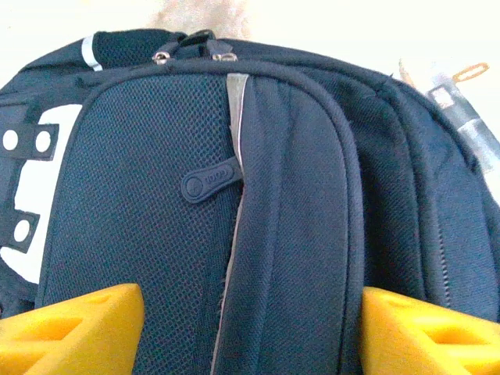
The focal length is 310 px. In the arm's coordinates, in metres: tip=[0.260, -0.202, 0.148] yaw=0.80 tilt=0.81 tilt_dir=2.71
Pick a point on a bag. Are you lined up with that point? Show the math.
Bag: pixel (214, 189)
Going straight down, the gripper lands at: (256, 300)
Error right in the picture ~ -0.018 m
Error up in the picture ~ 0.042 m
Picture right, in the arm's axes = (cos(yaw), sin(yaw)) = (cos(0.80), sin(0.80)) = (0.697, 0.717)
Picture up, in the arm's axes = (-sin(yaw), cos(yaw)) = (-0.717, 0.697)
Move = error right * picture right + error up * picture up = -0.018 * (0.697, 0.717) + 0.042 * (-0.717, 0.697) = (-0.043, 0.016) m
Target = tip + move = (0.260, -0.202) + (-0.043, 0.016) = (0.217, -0.186) m
Distance to move = sqrt((-0.043)**2 + 0.016**2) = 0.046 m
Lined up (within 0.02 m)? 0.046 >= 0.02, so no
